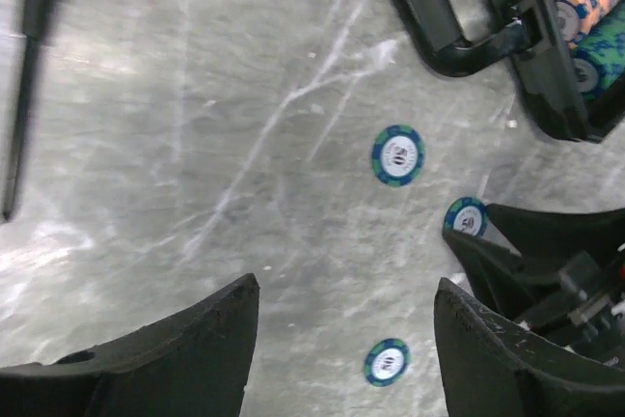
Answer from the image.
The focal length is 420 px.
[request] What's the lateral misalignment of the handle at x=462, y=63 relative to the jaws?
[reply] Right: 6.5 cm.
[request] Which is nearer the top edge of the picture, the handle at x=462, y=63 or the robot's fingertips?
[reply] The handle at x=462, y=63.
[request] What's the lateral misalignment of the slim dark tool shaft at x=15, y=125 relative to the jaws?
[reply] Left: 14.6 cm.
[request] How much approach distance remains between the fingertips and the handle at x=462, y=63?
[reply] 16.1 cm.
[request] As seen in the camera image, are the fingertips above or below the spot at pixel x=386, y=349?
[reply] Above.
